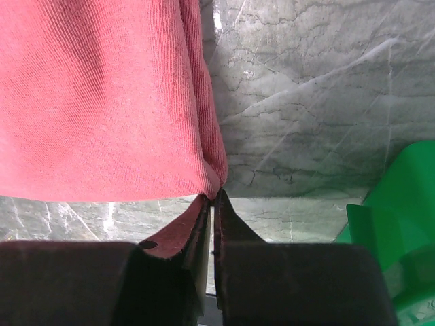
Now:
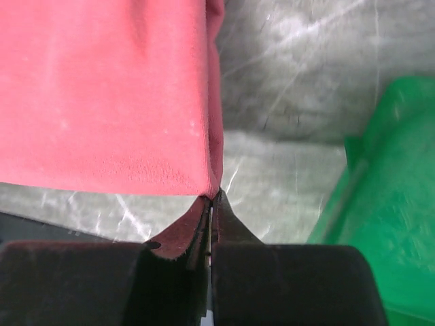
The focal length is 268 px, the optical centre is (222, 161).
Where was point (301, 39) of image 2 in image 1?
[290, 97]
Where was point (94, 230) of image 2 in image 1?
hidden
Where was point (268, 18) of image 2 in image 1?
[245, 74]
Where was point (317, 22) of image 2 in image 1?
[310, 78]
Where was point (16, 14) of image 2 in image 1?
out of view
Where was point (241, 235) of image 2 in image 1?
on the gripper
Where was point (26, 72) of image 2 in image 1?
out of view
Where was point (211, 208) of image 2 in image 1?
on the gripper
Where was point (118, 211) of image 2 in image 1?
hidden
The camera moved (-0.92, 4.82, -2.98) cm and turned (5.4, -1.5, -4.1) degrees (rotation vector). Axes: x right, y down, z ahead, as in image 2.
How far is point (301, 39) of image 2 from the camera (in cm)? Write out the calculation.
Same point in image 1: (290, 97)
Lens distortion: small
With the camera's turn undone = (290, 97) rotated by (-5.4, 1.5, 4.1) degrees = (300, 128)
Disparity in y = 128 − 39 = 89 px
Pixels from centre = 128 − 161 = -33 px
Depth = (focal length × move down − pixels from centre × move ahead) ÷ disparity = (268 × 4.82 − (-33) × (-2.98)) ÷ 89 = (1291.76 − 98.34) ÷ 89 = 1193.42 ÷ 89 = 13.4 cm
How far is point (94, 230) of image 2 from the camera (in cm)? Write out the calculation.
Same point in image 1: hidden, so can't triangulate
Depth by eye ≈ 32.1 cm
